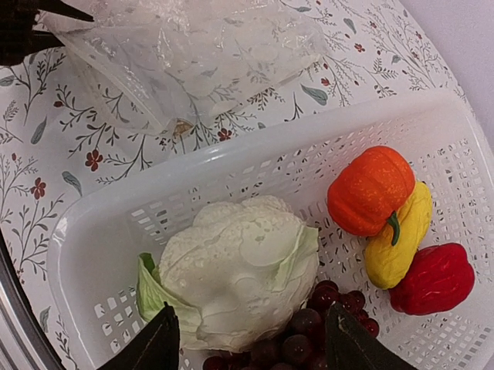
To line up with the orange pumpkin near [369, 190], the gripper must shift right.
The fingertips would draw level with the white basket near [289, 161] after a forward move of 7.6 centimetres.
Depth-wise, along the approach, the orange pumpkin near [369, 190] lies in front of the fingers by 9.2 centimetres.
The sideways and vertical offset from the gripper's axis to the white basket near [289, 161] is 2.2 centimetres right and 3.6 centimetres up.
